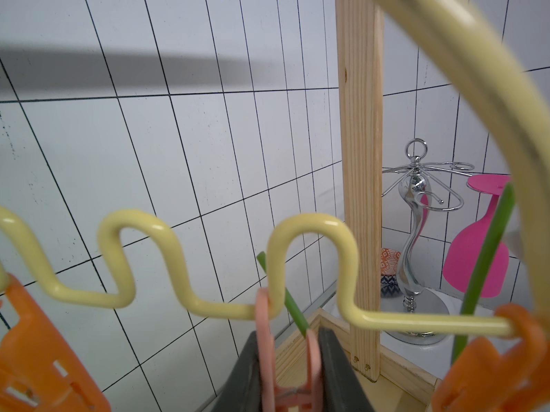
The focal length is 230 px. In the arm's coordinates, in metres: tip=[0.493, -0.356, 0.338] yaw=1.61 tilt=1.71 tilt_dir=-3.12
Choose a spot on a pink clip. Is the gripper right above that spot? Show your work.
Pink clip: at (263, 333)
Spot straight below the gripper: (285, 338)
Offset right in the picture ≈ -0.005 m
Offset up in the picture ≈ -0.016 m, after correcting for the viewing angle (in raw pixels, the point is above the landing spot)
Picture right, in the arm's axes = (cos(yaw), sin(yaw)) = (cos(1.61), sin(1.61)) = (-0.039, 0.999)
Picture up, in the arm's axes = (-sin(yaw), cos(yaw)) = (-0.999, -0.039)
Move = offset right × picture right + offset up × picture up = -0.005 × (-0.039, 0.999) + (-0.016) × (-0.999, -0.039) = (0.016, -0.004) m
Target = tip + move = (0.493, -0.356) + (0.016, -0.004) = (0.509, -0.360) m
Distance to move = √(0.016² + (-0.004)²) = 0.016 m
Lined up (within 0.02 m)? 0.016 < 0.02, so yes
